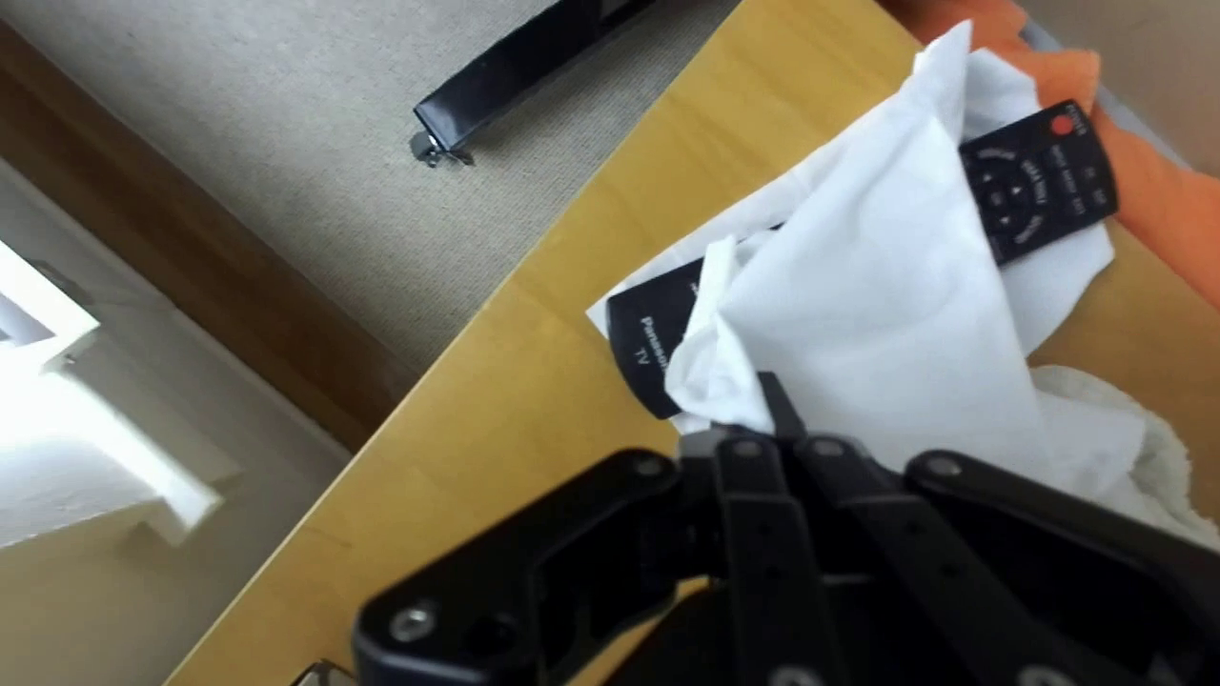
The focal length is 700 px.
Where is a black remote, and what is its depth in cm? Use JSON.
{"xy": [1040, 174], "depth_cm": 27.3}
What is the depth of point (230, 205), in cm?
101.2
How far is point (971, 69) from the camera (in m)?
0.288
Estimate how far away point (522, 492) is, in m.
0.274
